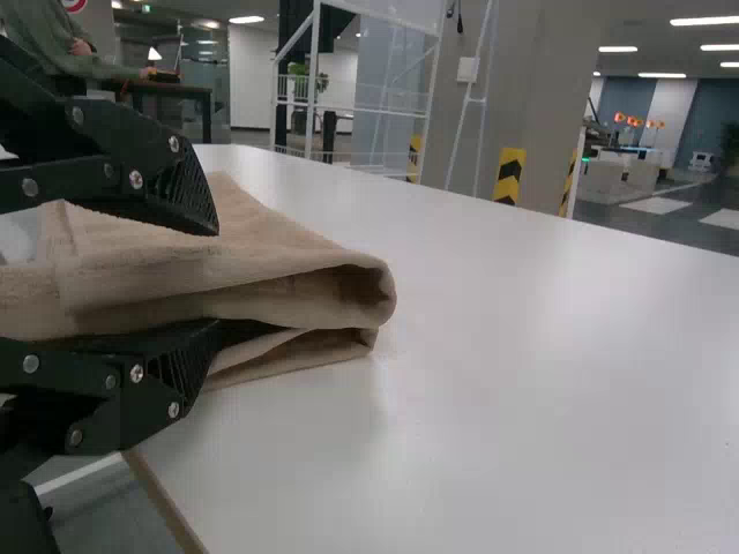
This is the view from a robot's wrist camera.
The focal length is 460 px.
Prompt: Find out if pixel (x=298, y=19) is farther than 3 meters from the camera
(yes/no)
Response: No.

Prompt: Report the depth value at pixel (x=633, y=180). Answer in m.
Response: 7.57

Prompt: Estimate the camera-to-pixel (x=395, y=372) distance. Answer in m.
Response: 0.24

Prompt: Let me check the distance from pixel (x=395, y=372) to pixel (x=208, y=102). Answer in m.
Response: 2.21

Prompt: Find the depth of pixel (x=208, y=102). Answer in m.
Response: 2.11

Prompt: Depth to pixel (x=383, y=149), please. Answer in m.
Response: 2.65

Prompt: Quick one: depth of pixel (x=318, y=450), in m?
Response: 0.18

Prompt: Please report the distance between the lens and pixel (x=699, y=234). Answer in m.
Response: 4.83

